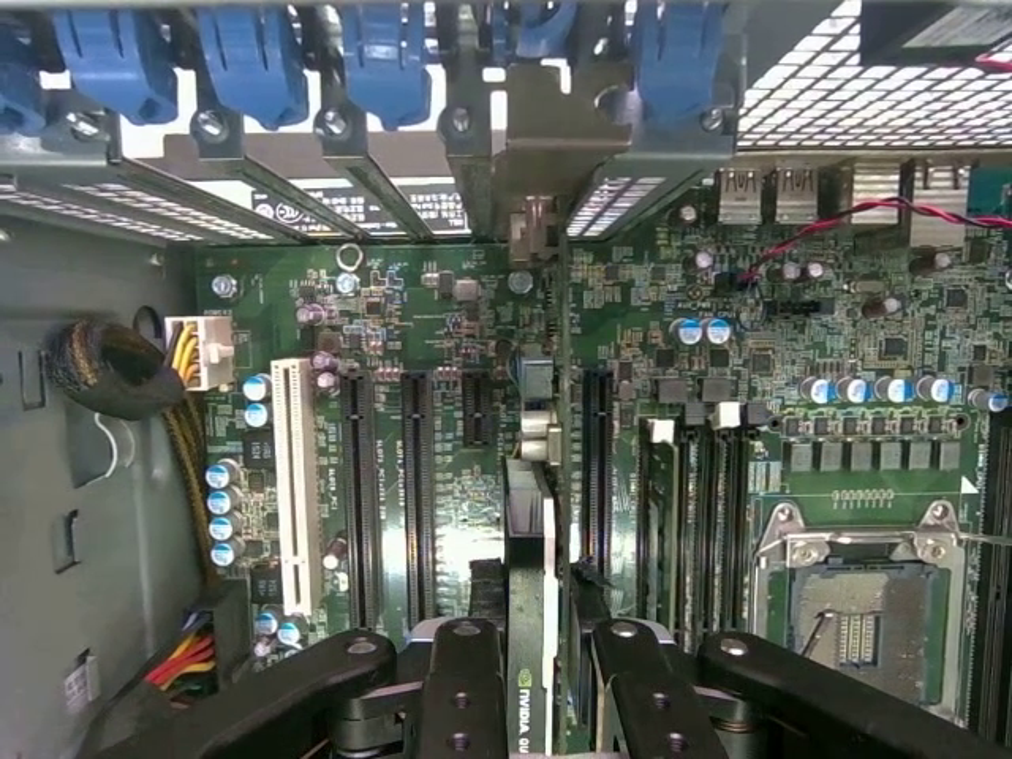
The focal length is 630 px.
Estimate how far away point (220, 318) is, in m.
0.20
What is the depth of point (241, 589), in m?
0.21
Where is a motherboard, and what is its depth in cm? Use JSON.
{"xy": [767, 467], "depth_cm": 21.7}
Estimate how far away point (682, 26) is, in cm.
8.3
